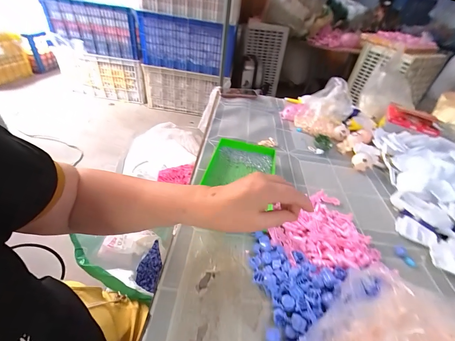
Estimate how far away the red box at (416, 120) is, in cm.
70.2
